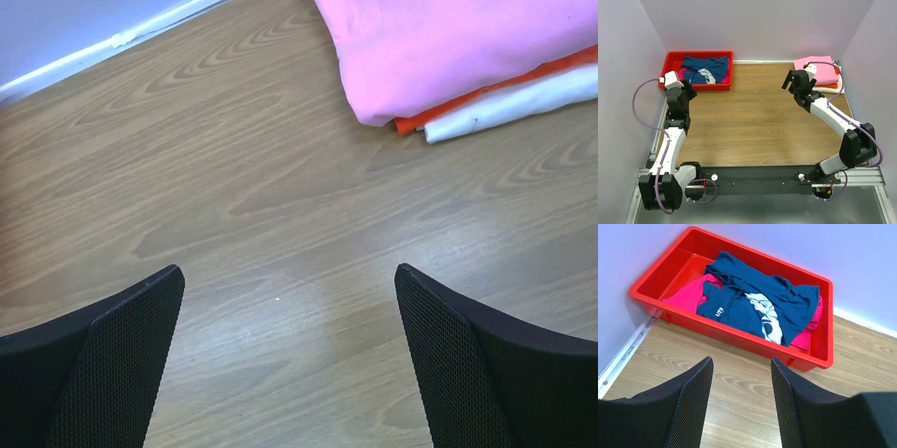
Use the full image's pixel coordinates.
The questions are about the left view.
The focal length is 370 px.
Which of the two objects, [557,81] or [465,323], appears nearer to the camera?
[465,323]

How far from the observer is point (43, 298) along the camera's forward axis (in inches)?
14.74

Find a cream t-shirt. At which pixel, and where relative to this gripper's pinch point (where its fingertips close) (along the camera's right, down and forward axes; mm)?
(534, 105), offset (192, -117, 141)

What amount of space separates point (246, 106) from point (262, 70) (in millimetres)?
41

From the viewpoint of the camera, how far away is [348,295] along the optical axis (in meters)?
0.313

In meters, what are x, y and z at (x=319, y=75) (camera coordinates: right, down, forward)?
(0.017, -0.148, 0.360)

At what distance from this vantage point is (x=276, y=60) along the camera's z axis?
0.374 m

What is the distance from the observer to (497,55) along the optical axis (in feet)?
0.823

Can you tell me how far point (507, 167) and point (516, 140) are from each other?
1.03 inches

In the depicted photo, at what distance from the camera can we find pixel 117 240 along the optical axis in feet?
1.214

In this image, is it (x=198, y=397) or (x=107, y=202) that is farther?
(x=107, y=202)

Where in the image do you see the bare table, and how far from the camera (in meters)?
[262, 185], 0.349 meters

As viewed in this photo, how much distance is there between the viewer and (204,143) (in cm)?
37.2

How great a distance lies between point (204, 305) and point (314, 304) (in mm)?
102

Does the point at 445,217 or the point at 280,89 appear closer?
the point at 445,217

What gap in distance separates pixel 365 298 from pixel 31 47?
1.513 ft

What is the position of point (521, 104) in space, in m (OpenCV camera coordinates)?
(0.175, -0.097, 0.290)

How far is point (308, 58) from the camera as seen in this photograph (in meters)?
0.367

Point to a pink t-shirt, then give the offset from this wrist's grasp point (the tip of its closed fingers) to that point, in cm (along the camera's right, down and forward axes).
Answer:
(449, 47), offset (11.1, -14.7, 11.0)

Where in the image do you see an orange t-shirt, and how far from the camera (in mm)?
[545,70], 274 mm

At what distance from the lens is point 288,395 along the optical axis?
30.7 cm
